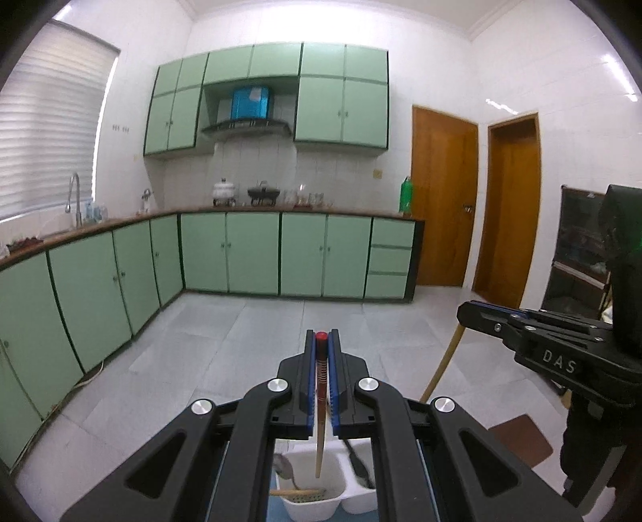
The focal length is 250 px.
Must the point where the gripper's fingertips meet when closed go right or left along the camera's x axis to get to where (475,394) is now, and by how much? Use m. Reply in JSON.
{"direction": "right", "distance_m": 0.828}

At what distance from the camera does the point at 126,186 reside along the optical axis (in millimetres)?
1580

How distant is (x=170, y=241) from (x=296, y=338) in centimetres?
128.9

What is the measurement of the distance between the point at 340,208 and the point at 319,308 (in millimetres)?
925

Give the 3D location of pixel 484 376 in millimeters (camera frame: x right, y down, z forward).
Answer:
(971, 614, 1133)

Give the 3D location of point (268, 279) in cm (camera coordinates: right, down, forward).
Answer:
(-43.3, 5.2, 202.8)

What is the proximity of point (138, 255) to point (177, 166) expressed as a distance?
53.64 inches

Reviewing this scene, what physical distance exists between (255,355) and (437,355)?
1118mm

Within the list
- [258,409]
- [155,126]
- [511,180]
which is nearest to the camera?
[258,409]

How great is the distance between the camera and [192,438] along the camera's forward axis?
0.164ft

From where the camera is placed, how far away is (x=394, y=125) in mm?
2077

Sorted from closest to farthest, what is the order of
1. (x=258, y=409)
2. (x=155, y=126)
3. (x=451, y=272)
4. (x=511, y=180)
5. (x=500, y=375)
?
(x=258, y=409)
(x=500, y=375)
(x=155, y=126)
(x=511, y=180)
(x=451, y=272)

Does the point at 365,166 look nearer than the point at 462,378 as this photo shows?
No

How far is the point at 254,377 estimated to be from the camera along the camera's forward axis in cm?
115.5

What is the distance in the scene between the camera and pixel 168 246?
5.650ft

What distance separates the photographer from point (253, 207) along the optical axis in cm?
192.0

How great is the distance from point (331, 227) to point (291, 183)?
28.49 inches

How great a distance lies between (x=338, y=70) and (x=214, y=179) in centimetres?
158.5

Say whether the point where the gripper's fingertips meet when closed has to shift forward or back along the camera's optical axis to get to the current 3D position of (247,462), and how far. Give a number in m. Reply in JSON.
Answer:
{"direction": "back", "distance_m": 0.086}

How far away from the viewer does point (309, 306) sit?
1.981 meters

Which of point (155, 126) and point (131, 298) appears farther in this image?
point (155, 126)

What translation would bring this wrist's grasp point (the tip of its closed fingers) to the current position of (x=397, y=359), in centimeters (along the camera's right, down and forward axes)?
(45.8, 47.6, 122.8)

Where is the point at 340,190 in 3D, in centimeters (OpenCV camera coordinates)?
(18.8, -79.7, 229.1)

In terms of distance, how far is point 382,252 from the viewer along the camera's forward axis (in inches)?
76.91

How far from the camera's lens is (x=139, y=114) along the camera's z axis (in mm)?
1459

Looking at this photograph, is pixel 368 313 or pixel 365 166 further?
pixel 365 166

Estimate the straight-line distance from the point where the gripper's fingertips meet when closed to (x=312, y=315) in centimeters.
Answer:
176.1
